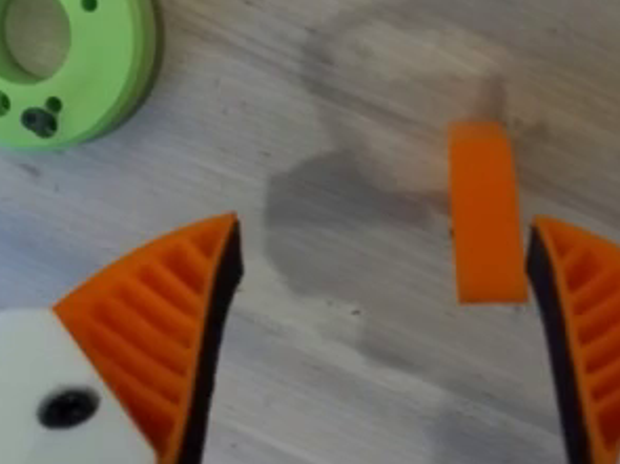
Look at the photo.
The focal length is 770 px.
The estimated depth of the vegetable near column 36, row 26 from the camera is 30.2 cm.
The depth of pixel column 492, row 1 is 27.6 cm.
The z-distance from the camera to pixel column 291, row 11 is 28.8 cm.
